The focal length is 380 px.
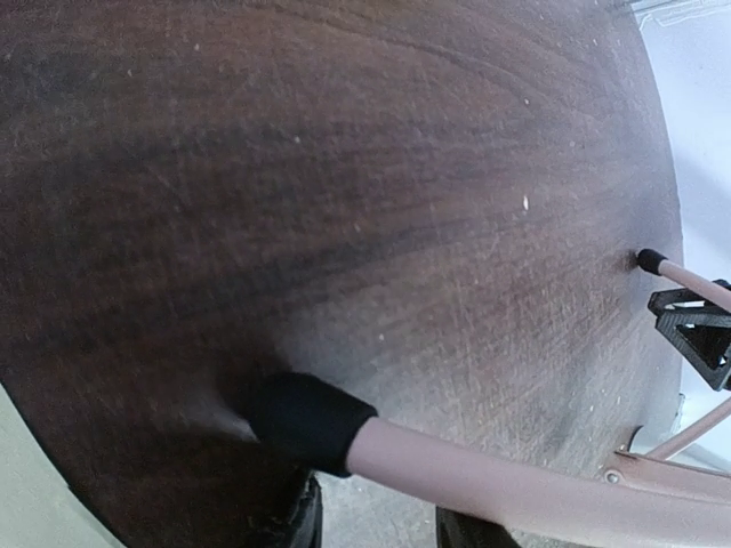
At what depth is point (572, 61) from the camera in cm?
20.5

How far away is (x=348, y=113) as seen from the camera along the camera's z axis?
0.334ft

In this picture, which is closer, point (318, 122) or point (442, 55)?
point (318, 122)

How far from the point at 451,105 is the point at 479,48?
0.04 m

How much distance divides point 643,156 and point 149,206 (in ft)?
1.37

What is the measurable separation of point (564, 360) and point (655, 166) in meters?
0.33

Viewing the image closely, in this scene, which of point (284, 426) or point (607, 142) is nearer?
point (284, 426)

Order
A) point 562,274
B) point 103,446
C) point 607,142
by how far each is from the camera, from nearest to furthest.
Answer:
point 103,446
point 562,274
point 607,142

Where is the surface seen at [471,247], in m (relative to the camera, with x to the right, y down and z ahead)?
(0.034, -0.014, 0.134)

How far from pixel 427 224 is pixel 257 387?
0.07 meters

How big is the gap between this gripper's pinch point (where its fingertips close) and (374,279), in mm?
57

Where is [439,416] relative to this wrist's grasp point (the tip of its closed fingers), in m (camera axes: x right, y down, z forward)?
(0.021, -0.008, 0.033)

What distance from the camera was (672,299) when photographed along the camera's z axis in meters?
0.24

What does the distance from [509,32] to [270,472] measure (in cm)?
21.1

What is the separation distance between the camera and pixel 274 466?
90mm

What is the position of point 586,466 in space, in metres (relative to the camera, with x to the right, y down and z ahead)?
(0.150, 0.128, 0.225)

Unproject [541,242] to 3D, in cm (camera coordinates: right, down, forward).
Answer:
(7.7, -2.0, 16.6)

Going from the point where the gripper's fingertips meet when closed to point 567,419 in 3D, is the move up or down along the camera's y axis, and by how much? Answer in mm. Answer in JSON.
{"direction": "down", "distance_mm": 24}

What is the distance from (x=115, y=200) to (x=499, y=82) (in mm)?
154

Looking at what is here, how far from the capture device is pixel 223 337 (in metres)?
0.08

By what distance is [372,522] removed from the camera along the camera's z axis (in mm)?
110

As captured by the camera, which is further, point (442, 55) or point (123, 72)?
point (442, 55)

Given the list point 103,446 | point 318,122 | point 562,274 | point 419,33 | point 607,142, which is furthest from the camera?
point 607,142

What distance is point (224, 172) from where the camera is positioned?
0.08 meters

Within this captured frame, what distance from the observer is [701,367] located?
0.21 meters

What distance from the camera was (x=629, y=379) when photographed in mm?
276

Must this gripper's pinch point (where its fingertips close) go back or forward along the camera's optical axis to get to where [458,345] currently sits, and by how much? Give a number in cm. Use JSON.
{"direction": "forward", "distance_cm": 3.8}
